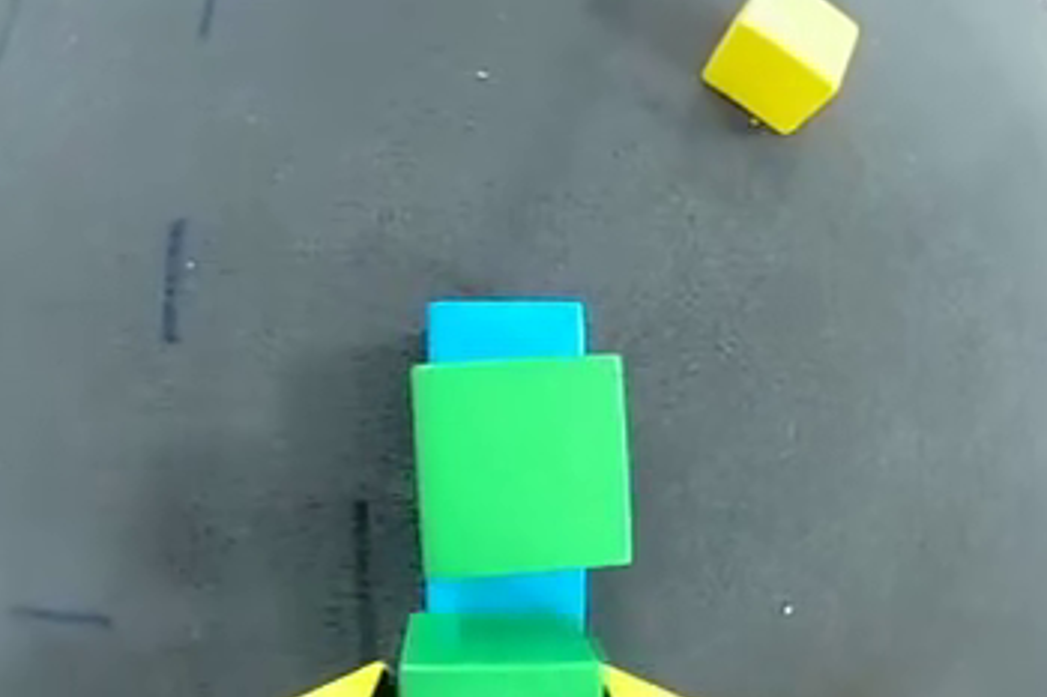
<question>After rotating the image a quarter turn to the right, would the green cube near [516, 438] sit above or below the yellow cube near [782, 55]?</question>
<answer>above</answer>
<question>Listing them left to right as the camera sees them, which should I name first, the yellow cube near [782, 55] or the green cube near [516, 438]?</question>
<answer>the green cube</answer>
